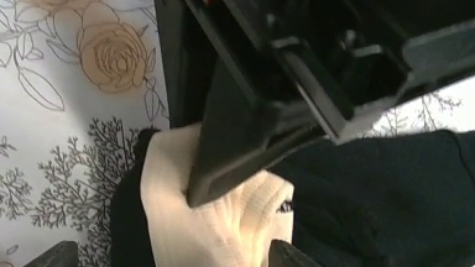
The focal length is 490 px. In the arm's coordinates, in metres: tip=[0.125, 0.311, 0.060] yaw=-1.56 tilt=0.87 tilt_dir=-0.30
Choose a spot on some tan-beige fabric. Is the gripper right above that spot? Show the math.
Tan-beige fabric: pixel (210, 247)
Going straight down, the gripper lands at: (157, 244)
Gap right in the picture ≈ 0.019 m
Gap up in the picture ≈ -0.001 m
Picture right, in the arm's axes = (cos(yaw), sin(yaw)) = (cos(-1.56), sin(-1.56)) = (0.011, -1.000)
Picture up, in the arm's axes = (-sin(yaw), cos(yaw)) = (1.000, 0.011)
Move = gap right × picture right + gap up × picture up = 0.019 × (0.011, -1.000) + (-0.001) × (1.000, 0.011) = (-0.001, -0.019) m
Target = tip + move = (0.125, 0.311) + (-0.001, -0.019) = (0.124, 0.292) m
Length of the move = √((-0.001)² + (-0.019)²) = 0.019 m
Lined up (within 0.02 m)? 0.019 < 0.02, so yes
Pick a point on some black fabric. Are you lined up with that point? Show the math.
Black fabric: pixel (397, 213)
Going straight down, the gripper lands at: (157, 244)
Gap right in the picture ≈ 0.123 m
Gap up in the picture ≈ 0.005 m
Picture right, in the arm's axes = (cos(yaw), sin(yaw)) = (cos(-1.56), sin(-1.56)) = (0.011, -1.000)
Picture up, in the arm's axes = (-sin(yaw), cos(yaw)) = (1.000, 0.011)
Move = gap right × picture right + gap up × picture up = 0.123 × (0.011, -1.000) + 0.005 × (1.000, 0.011) = (0.006, -0.123) m
Target = tip + move = (0.125, 0.311) + (0.006, -0.123) = (0.131, 0.188) m
Length of the move = √(0.006² + (-0.123)²) = 0.123 m
Lined up (within 0.02 m)? 0.123 ≥ 0.02, so no
